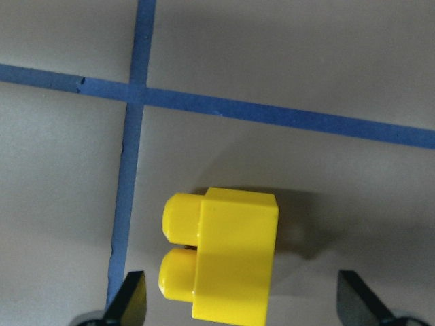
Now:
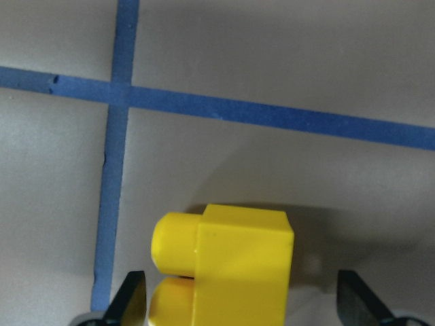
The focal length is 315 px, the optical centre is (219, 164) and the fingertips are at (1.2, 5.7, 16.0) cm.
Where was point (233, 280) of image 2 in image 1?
[229, 247]
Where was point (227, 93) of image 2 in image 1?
[226, 94]
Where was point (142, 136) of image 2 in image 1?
[155, 130]
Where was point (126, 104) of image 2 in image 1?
[142, 102]
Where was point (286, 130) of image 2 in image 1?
[275, 125]
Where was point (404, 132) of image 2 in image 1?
[373, 128]
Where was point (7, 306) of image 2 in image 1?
[36, 275]
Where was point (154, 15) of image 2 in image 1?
[166, 28]
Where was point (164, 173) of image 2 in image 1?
[172, 161]
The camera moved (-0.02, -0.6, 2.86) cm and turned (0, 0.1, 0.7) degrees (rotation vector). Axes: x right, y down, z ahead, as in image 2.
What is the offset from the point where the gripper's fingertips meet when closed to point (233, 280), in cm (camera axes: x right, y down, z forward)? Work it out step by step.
In image 1: (229, 247)
Lens distortion: small
Without the rotation = (229, 247) rotated by (0, -0.1, -0.7) degrees = (229, 247)
Shift in y = 247 - 280 = -33 px
Pixels from centre = 247 - 164 = 83 px
Depth = (focal length * move down - pixels from centre * move ahead) / shift = (315 * (-0.6) - 83 * 2.86) / (-33) = (-189 - 237.38) / (-33) = -426.38 / (-33) = 12.9 cm
Right of the camera = (x - centre x) * depth / focal length = (233 - 219) * 12.9 / 315 = 0.6 cm
Down from the camera = (y - centre y) * depth / focal length = (280 - 164) * 12.9 / 315 = 4.8 cm
Offset = (right, down, depth) - fingertips = (0.6, 4.8, 12.9) - (1.2, 5.7, 16.0) = (-0.6, -0.9, -3.1) cm
If I closed now, would that point be between the fingertips? maybe
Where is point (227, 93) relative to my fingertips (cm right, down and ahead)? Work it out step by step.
In image 1: (226, 94)
Lens distortion: small
Without the rotation = (226, 94) rotated by (0, -0.1, -0.7) degrees = (225, 94)
Shift in x = 225 - 227 = -2 px, too small to triangulate
Depth ~ 14.7 cm
Right of the camera = (x - centre x) * depth / focal length = (227 - 219) * 14.7 / 315 = 0.4 cm
Down from the camera = (y - centre y) * depth / focal length = (93 - 164) * 14.7 / 315 = -3.3 cm
Offset = (right, down, depth) - fingertips = (0.4, -3.3, 14.7) - (1.2, 5.7, 16.0) = (-0.8, -9.0, -1.3) cm
If I closed now, would that point be between the fingertips? no
